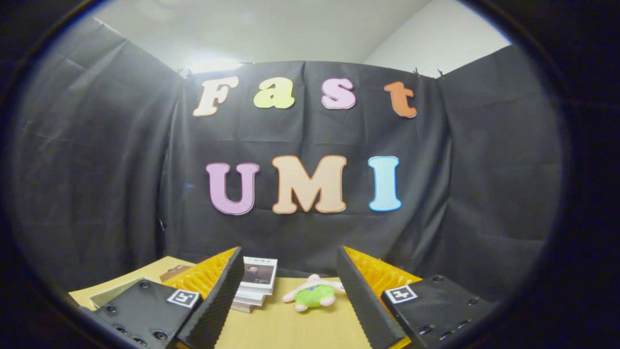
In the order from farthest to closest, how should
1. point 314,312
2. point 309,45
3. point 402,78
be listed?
1. point 309,45
2. point 402,78
3. point 314,312

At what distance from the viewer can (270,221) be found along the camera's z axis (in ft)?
3.08

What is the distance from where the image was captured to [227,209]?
95.0 centimetres

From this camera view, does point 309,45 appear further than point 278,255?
Yes

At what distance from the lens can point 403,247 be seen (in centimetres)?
83.4

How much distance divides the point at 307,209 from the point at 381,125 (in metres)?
0.65

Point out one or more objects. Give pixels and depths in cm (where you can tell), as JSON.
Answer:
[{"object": "plush toy", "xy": [315, 295], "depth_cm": 47.5}, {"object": "table", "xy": [287, 342]}]

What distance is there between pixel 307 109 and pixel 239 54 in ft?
7.25

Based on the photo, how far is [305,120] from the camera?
3.360 ft

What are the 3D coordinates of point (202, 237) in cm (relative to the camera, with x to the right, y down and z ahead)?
(-61.2, 42.0, 90.8)

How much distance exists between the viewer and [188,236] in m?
0.90

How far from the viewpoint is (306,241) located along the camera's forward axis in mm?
912

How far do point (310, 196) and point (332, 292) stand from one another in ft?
1.83

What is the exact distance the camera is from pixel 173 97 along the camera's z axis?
101.2 cm

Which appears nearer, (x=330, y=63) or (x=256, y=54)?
(x=330, y=63)

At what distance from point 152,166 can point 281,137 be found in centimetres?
82.0

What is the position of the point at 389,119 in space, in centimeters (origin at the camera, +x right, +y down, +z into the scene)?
(45.4, -35.5, 96.7)

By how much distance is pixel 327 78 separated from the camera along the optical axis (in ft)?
3.49
